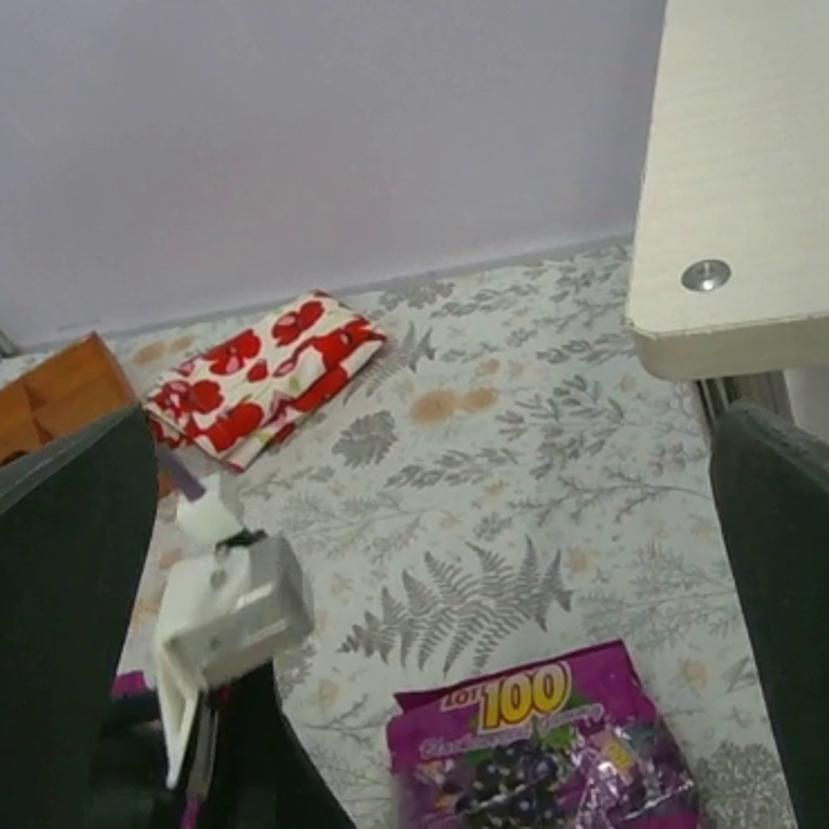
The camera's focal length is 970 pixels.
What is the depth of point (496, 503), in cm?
68.5
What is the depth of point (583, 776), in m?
0.451
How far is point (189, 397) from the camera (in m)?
0.868
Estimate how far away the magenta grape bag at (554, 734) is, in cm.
48.3
